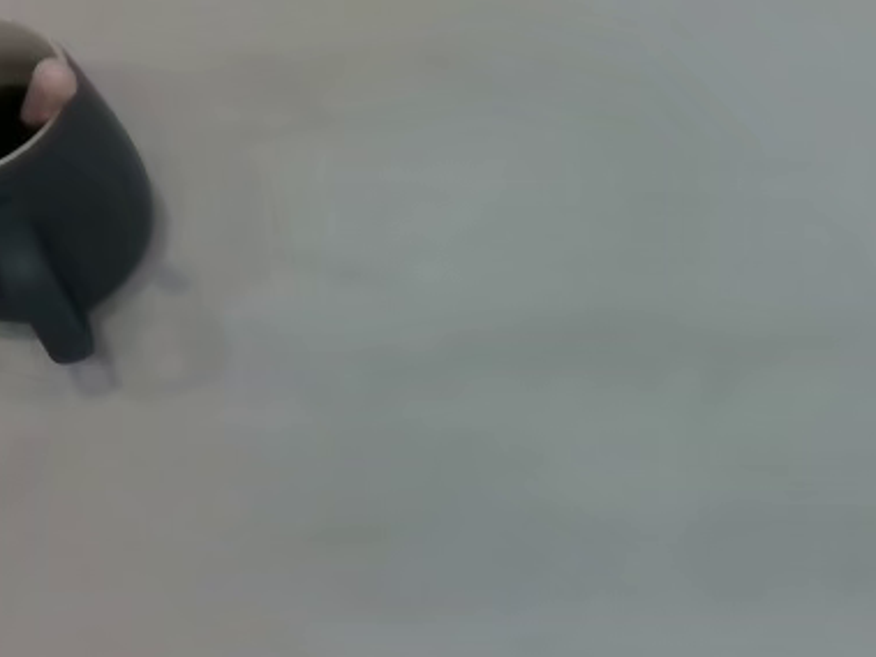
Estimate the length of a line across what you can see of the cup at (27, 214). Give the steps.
Real size ≈ 11.1 cm
Edge pixels: (27, 28), (27, 325)
Size in the image = 325 - 28 = 297 px
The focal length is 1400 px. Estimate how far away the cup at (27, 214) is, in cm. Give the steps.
Depth = focal length · real size / size in the image = 1400 · 11.1 / 297 = 52.3 cm
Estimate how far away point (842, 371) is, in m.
0.542
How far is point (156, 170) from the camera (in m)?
0.586
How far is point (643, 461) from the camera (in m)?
0.521
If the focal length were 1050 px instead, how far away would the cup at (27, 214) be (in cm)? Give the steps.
Depth = focal length · real size / size in the image = 1050 · 11.1 / 297 = 39.2 cm
